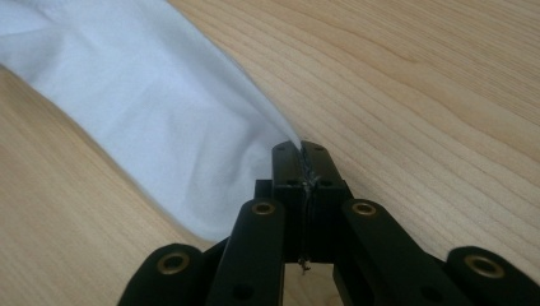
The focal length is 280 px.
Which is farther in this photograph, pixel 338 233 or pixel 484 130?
pixel 484 130

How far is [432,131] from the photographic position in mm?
143

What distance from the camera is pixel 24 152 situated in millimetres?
147

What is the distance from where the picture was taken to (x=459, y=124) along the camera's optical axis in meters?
0.14

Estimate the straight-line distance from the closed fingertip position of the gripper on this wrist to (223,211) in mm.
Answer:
34

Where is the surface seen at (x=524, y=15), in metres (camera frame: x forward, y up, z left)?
(0.165, 0.082, -0.152)

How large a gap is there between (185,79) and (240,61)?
3.3cm

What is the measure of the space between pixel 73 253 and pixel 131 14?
0.14 m

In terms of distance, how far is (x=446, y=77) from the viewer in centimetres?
15.3

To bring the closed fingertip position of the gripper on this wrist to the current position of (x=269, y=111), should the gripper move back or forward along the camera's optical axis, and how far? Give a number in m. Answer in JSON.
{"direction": "forward", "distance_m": 0.023}

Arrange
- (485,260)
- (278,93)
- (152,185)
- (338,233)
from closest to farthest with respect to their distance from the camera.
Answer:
(485,260) → (338,233) → (152,185) → (278,93)

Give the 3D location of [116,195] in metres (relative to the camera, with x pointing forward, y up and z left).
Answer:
(0.138, -0.021, 0.076)

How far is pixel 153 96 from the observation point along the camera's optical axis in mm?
150

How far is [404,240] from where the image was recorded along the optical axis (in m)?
0.06

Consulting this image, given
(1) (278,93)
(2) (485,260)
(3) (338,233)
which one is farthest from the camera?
(1) (278,93)

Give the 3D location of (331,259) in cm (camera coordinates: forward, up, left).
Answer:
(8.1, -3.1, -1.8)

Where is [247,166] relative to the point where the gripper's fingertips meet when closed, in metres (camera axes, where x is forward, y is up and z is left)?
(0.016, 0.000, 0.019)

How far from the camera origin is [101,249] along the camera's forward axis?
12.9cm

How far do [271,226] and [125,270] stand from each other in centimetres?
9.7

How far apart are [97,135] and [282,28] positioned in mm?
121

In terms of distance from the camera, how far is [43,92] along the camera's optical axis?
0.16 meters

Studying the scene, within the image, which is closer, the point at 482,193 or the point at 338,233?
the point at 338,233

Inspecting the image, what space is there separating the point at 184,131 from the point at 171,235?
50 mm

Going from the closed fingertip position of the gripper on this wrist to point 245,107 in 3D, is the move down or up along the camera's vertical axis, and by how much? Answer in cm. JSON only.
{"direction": "up", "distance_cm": 2.9}

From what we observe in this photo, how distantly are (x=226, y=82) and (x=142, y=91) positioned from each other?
0.05m

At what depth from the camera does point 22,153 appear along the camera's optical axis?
0.480ft
